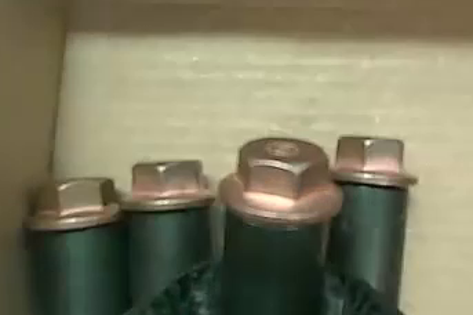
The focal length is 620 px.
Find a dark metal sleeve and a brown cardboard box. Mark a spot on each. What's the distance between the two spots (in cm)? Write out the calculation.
Dark metal sleeve: pixel (273, 264), depth ~ 10.6 cm
Brown cardboard box: pixel (111, 6), depth ~ 14.8 cm
Difference in the image plane ~ 6.8 cm
Depth difference = 14.8 - 10.6 = 4.2 cm
Straight-line distance = sqrt(difference in the image plane**2 + depth difference**2) = sqrt(6.8**2 + 4.2**2) = 8.0 cm
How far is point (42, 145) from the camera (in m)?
0.133
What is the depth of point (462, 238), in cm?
14.7
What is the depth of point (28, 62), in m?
0.125
